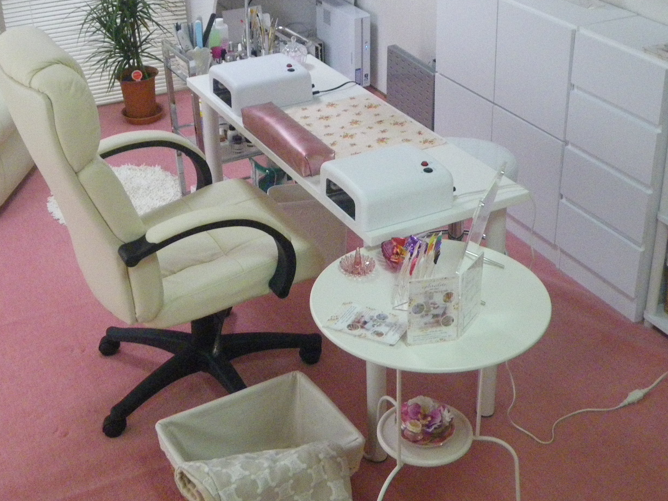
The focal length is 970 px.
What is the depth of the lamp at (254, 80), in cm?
300.9
